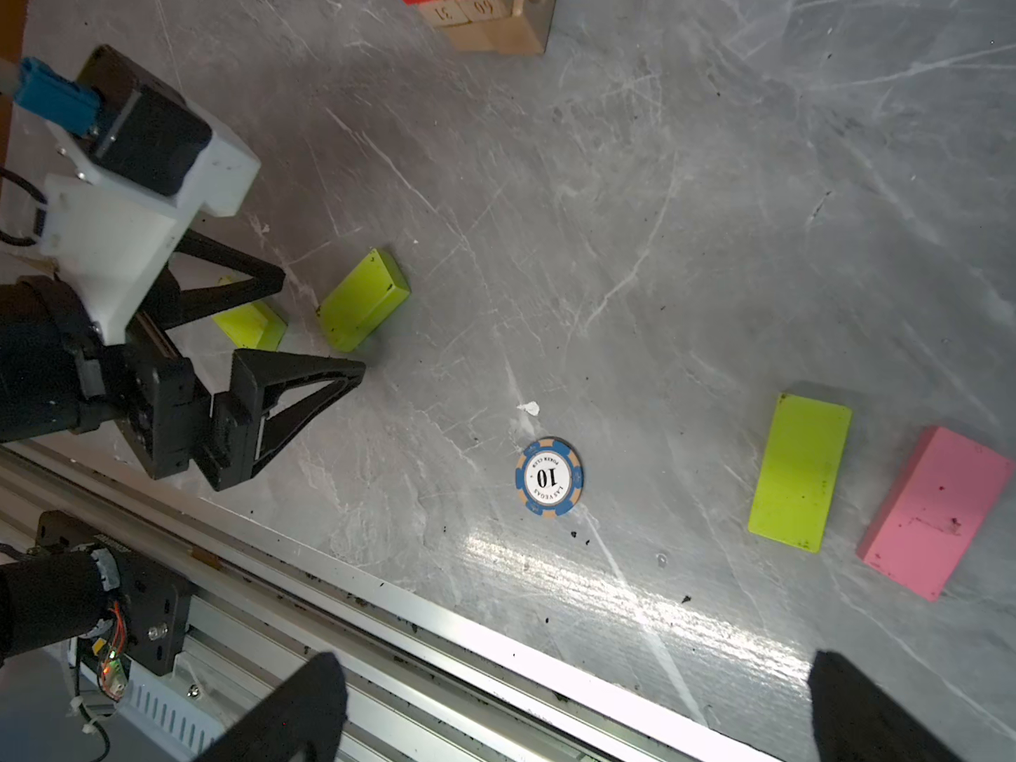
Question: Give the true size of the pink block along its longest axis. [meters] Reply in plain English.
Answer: Tip to tip, the pink block measures about 0.060 m.

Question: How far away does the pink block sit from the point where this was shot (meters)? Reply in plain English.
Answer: Measured from the camera, the pink block is 0.187 m away.

